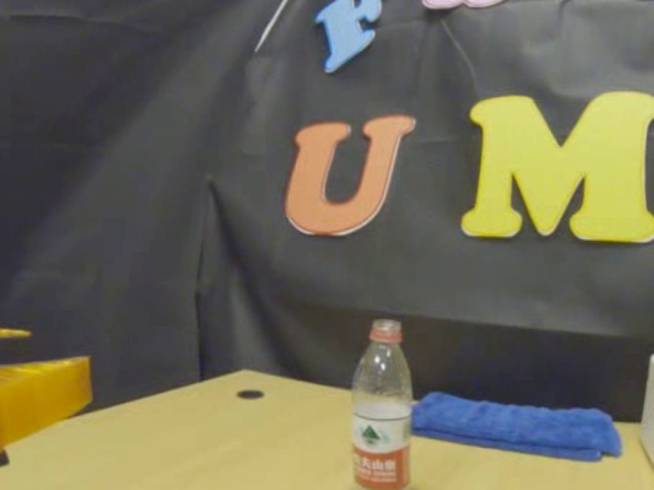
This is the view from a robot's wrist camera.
Input: Depth-wise, the folded blue towel at (515, 425) or the bottle at (380, 415): which comes first?
Output: Between the bottle at (380, 415) and the folded blue towel at (515, 425), the nearer to the camera turns out to be the bottle.
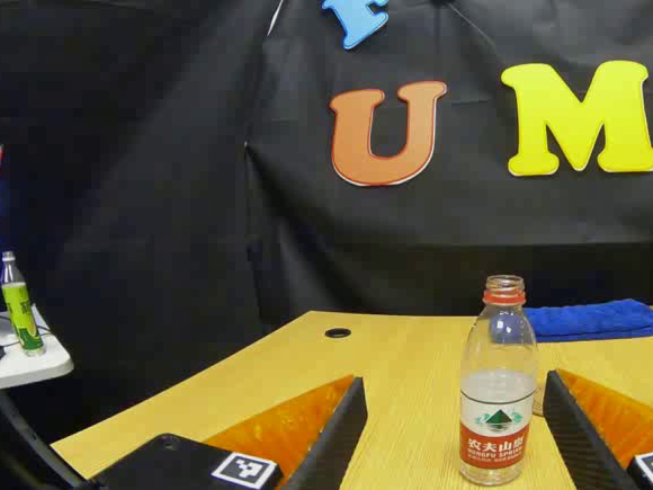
Input: Depth-wise, the point at (454, 154) or the folded blue towel at (595, 319): which comes first?
Output: Between the folded blue towel at (595, 319) and the point at (454, 154), the nearer to the camera turns out to be the folded blue towel at (595, 319).
